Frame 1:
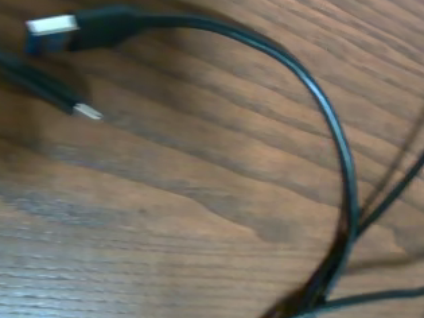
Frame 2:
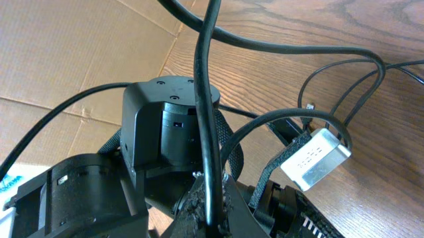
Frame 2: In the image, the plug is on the right.
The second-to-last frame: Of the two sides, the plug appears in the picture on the left.
